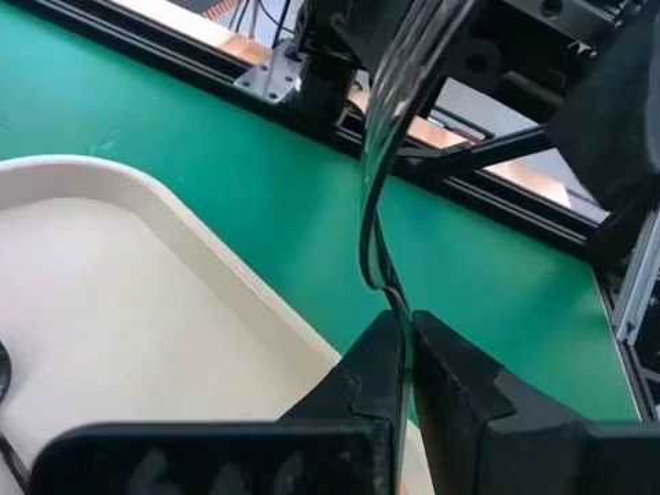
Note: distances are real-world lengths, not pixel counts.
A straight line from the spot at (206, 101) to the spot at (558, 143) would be 40.7 cm long.
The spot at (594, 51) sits 14.1 cm from the camera.
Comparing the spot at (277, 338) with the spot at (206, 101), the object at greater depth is the spot at (206, 101).
